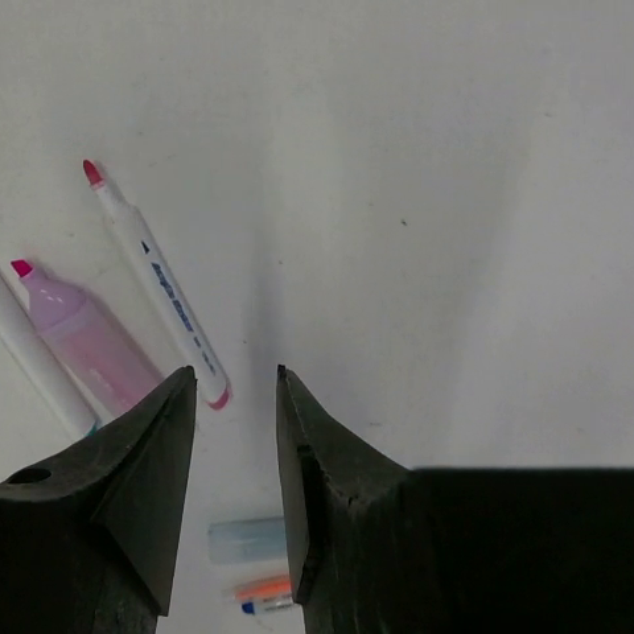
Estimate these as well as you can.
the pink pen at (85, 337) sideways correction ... 5.8 centimetres left
